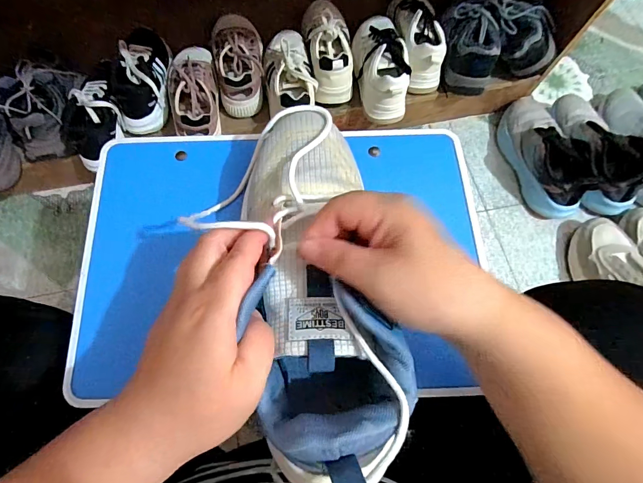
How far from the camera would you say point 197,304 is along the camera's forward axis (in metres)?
0.188

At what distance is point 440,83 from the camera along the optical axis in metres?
0.814

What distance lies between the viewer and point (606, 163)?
31.46 inches

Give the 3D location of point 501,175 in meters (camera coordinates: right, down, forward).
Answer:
(0.409, -0.151, 0.892)

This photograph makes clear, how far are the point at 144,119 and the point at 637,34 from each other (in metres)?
1.312

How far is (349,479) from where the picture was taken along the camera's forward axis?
16.7 cm

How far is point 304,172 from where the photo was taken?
27.2 cm

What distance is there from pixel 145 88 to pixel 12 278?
1.552 ft

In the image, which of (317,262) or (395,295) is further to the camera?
(317,262)

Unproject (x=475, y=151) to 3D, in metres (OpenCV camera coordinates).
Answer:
(0.362, -0.214, 0.914)

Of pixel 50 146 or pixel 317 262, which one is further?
pixel 50 146

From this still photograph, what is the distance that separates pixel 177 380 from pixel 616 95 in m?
1.159

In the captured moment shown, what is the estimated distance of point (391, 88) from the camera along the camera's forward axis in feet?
2.289

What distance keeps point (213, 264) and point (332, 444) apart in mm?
112

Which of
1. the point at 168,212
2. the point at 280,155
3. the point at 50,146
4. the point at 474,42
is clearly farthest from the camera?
the point at 474,42

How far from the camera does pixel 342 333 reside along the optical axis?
223 millimetres

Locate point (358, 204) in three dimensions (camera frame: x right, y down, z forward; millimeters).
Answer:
(20, -20, 210)

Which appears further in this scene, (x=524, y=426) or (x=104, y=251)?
(x=104, y=251)

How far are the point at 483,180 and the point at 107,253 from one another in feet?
2.689

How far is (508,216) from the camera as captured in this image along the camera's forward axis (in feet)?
2.794

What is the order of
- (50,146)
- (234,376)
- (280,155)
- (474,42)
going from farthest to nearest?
1. (474,42)
2. (50,146)
3. (280,155)
4. (234,376)

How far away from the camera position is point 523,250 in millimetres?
822

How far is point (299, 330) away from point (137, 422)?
98 mm
